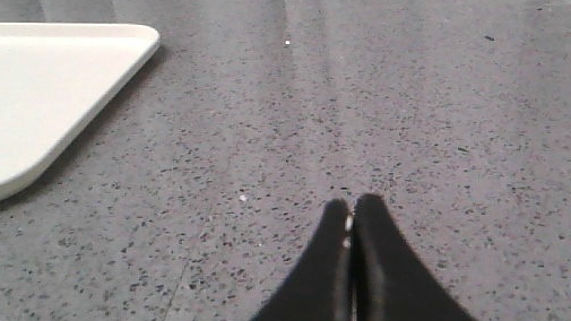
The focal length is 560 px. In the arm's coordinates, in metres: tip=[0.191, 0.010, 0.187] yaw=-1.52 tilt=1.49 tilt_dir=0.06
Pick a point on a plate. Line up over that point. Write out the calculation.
Plate: at (50, 84)
Where the gripper would land: below the picture
Error right in the picture ≈ -0.206 m
Error up in the picture ≈ 0.240 m
Picture right, in the arm's axes = (cos(yaw), sin(yaw)) = (cos(-1.52), sin(-1.52)) = (0.051, -0.999)
Picture up, in the arm's axes = (-sin(yaw), cos(yaw)) = (0.999, 0.051)
Move = error right × picture right + error up × picture up = -0.206 × (0.051, -0.999) + 0.240 × (0.999, 0.051) = (0.229, 0.218) m
Goal = tip + move = (0.191, 0.010) + (0.229, 0.218) = (0.420, 0.228) m
Distance to move = √(0.229² + 0.218²) = 0.316 m
Lined up before moving (within 0.02 m)? 0.316 ≥ 0.02, so no
